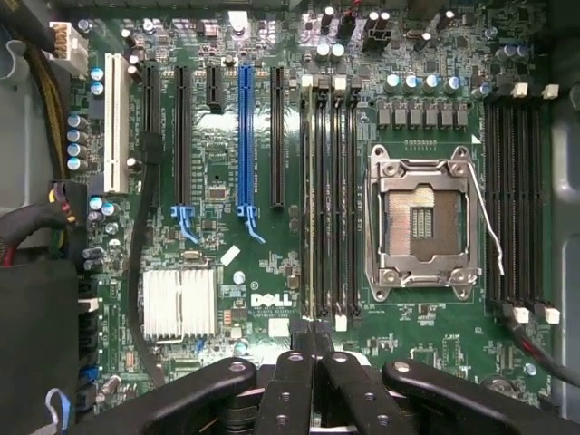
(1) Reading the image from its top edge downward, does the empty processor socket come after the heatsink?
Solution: No
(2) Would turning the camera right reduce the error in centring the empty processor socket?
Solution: Yes
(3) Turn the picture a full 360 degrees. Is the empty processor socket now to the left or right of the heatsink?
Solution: Right
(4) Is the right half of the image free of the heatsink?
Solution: Yes
